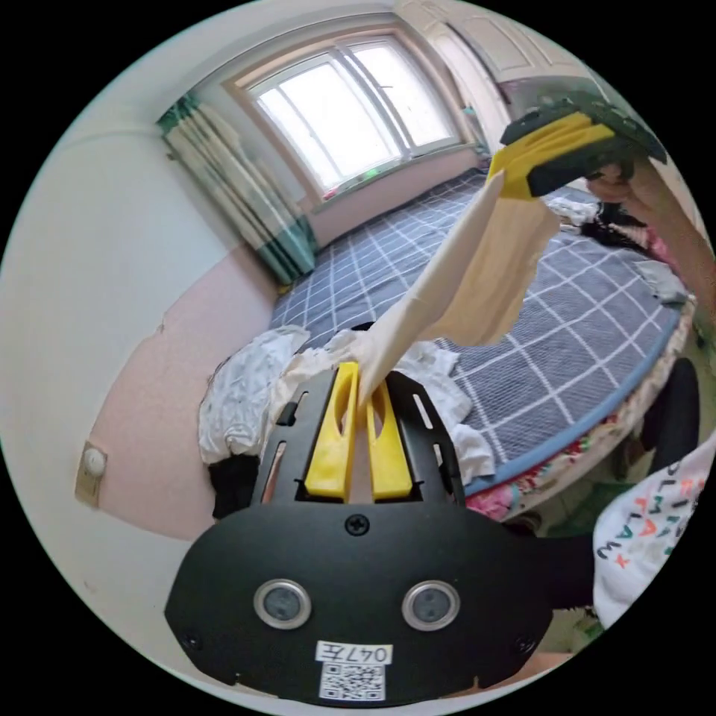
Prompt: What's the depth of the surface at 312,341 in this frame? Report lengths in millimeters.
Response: Approximately 960 mm.

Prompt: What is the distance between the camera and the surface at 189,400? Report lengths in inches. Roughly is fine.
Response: Approximately 26 in.

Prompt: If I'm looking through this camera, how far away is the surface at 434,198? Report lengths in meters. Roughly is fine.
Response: Approximately 1.46 m.

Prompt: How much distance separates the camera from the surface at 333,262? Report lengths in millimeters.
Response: Approximately 1492 mm.

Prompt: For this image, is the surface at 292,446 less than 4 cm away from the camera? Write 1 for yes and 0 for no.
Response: 0

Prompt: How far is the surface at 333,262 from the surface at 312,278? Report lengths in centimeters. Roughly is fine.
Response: Approximately 21 cm.

